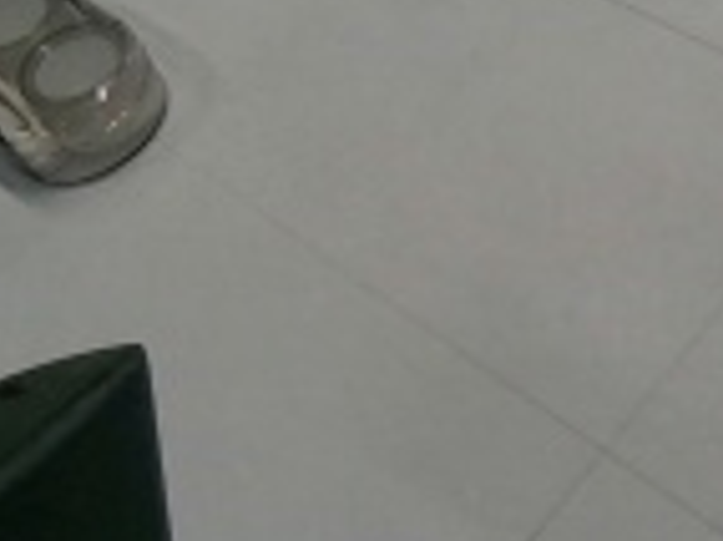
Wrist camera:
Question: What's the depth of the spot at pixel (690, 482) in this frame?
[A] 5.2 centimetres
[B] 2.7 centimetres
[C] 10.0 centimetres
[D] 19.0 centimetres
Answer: [D]

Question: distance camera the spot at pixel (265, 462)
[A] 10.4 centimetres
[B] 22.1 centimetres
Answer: [B]

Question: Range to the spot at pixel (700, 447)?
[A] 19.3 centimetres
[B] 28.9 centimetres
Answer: [A]

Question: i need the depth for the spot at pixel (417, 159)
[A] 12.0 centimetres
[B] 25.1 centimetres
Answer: [B]

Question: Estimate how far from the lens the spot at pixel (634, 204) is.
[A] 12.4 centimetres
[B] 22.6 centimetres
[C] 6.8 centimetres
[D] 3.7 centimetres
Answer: [B]

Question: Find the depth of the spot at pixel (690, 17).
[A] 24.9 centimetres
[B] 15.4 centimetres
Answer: [A]

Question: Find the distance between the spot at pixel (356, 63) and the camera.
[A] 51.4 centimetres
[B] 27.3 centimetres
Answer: [B]

